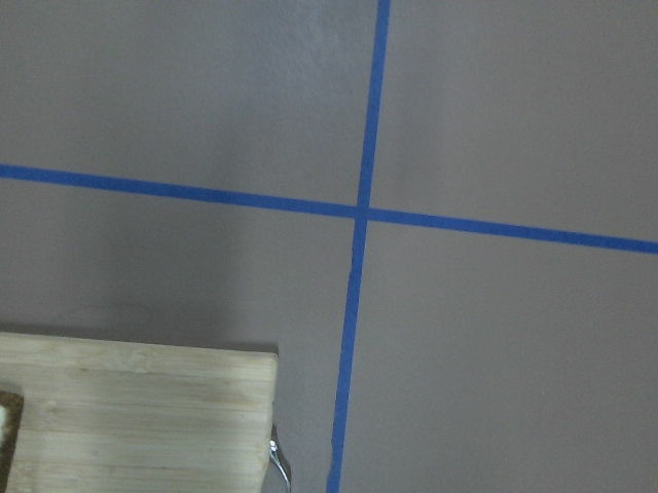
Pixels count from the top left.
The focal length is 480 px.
The spot at pixel 244,457 — depth? Tell me briefly. Estimated at 0.352 metres.
What's the z-distance of the spot at pixel 528,346 from the camera? Tell me briefly. Looks like 0.392 metres.
I'd like the distance from the camera to the spot at pixel 19,14. Answer in a sentence. It's 0.364 metres away.
In the actual world, the spot at pixel 473,420 is how far from the spot at pixel 235,352? Tell me briefly. Straight line: 0.199 metres.
Distance between the spot at pixel 528,346 and the spot at pixel 19,14 please
Tell me briefly. About 0.482 metres.
